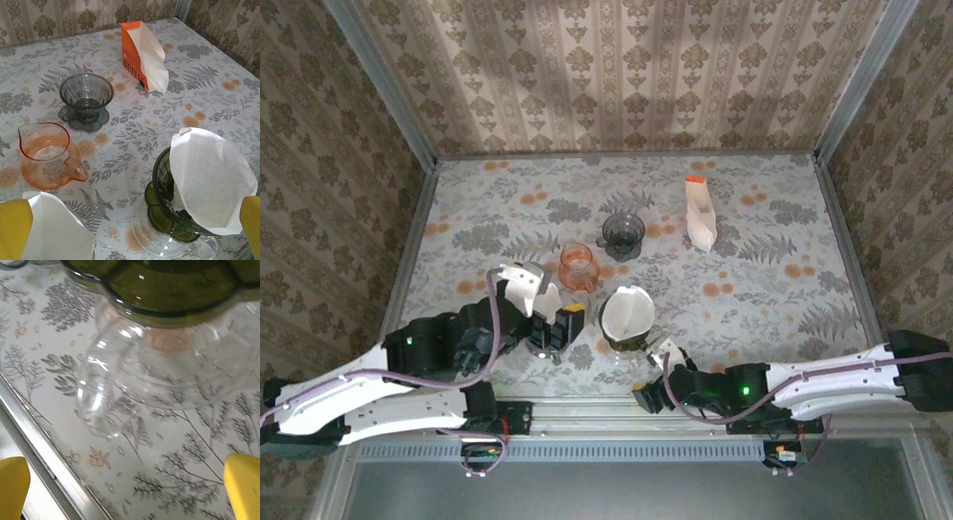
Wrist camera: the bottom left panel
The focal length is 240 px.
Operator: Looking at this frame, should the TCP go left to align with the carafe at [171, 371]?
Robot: Nope
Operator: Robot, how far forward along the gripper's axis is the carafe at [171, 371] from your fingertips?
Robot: Roughly 83 millimetres
